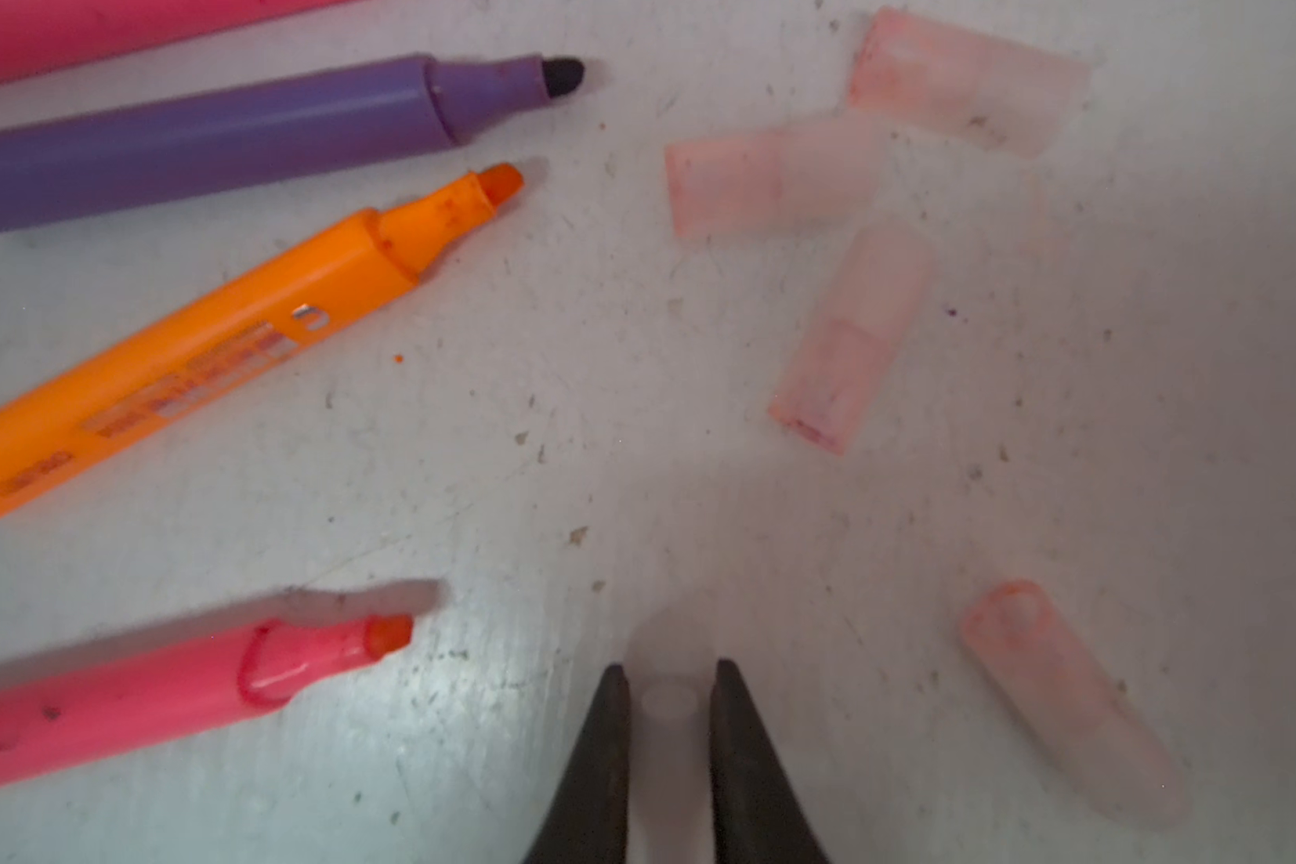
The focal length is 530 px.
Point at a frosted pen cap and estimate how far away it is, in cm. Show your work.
Pixel: (1019, 637)
Edge pixels: (986, 595), (1168, 826)
Span in pixels = √((1168 - 986)² + (826 - 595)²) = 294 px
Physical span ≈ 5.1 cm
Distance = focal length · physical span / span in pixels = 530 · 5.1 / 294 = 9.2 cm
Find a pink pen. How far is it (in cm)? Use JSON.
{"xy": [110, 709], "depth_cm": 8.7}
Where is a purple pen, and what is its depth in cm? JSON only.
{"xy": [345, 117], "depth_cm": 9.1}
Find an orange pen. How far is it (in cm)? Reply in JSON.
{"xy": [341, 274], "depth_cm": 8.9}
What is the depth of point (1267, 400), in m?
0.097
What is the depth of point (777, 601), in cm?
9.8
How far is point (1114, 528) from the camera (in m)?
0.097
